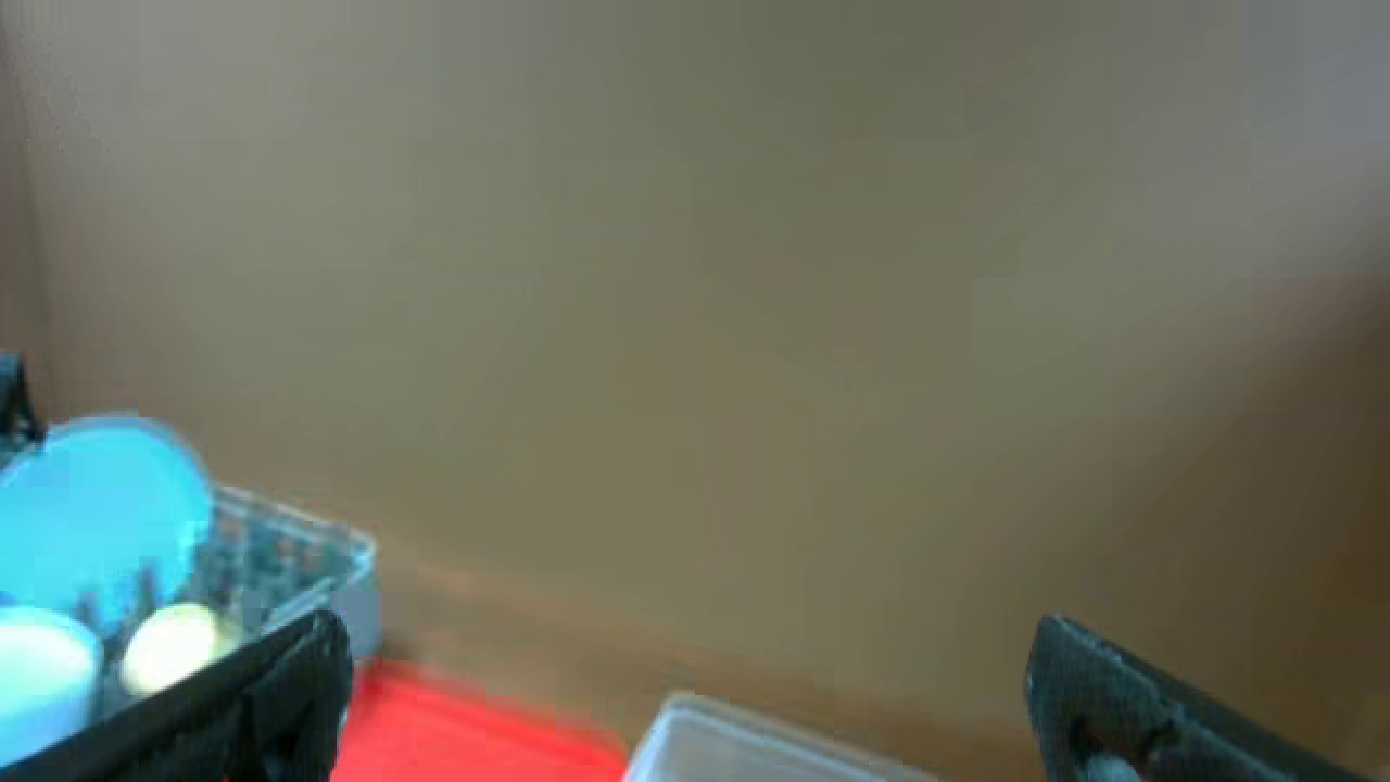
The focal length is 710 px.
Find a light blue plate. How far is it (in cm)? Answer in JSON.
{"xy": [103, 489], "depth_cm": 62.9}
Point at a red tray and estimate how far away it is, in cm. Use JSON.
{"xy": [431, 730], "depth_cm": 61.7}
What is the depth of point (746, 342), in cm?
68.4
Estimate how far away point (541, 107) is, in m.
0.668
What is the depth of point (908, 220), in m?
0.617
